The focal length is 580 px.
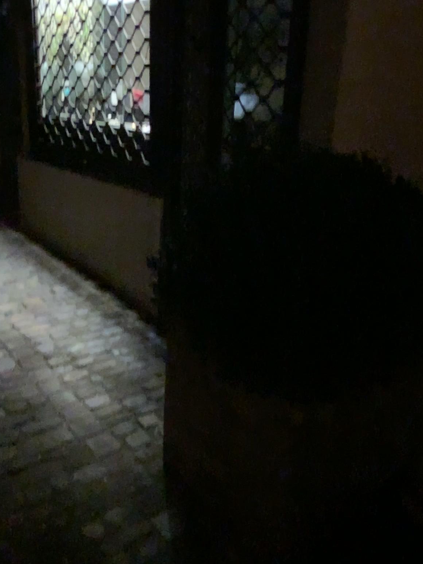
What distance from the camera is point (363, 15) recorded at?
6.09ft

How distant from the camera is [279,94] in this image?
2.15 m

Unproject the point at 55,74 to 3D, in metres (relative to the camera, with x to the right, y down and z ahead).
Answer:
(-1.00, -1.32, 3.68)

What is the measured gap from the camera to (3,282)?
3352mm

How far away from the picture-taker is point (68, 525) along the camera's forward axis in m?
1.72

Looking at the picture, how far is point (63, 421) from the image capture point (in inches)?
86.0

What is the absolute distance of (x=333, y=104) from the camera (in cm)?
202

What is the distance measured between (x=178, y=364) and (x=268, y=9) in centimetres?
139

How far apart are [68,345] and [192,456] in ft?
3.86

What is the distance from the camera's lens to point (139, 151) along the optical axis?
10.1 ft

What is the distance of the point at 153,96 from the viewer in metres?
2.81

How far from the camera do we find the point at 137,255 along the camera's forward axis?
3176mm

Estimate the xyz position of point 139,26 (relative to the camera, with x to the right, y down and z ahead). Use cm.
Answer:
(-35, -126, 282)

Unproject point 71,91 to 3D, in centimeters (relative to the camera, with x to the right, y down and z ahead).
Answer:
(-87, -118, 358)

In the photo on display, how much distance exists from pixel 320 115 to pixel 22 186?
300cm
